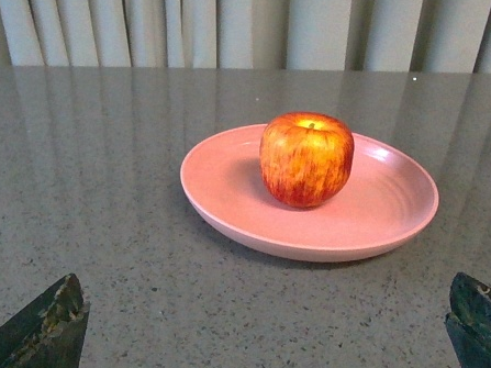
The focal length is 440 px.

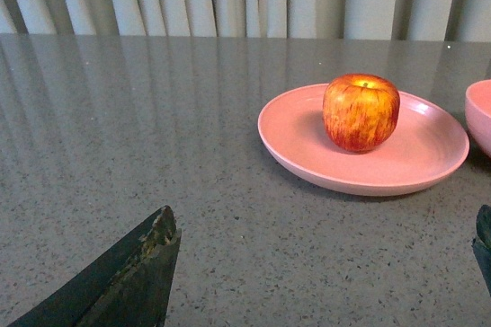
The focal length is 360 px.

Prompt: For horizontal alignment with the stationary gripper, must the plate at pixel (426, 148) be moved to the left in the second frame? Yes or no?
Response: yes

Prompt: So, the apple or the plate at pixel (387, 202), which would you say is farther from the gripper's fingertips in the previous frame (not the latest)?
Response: the plate

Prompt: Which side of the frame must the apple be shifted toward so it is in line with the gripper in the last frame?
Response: left

